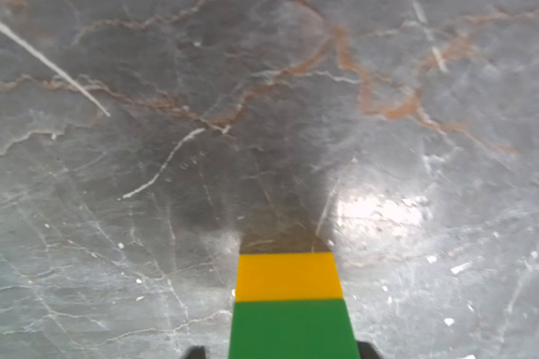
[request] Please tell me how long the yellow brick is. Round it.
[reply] 3 cm.
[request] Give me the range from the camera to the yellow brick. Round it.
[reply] 10 cm.
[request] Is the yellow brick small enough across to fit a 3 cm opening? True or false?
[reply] True.
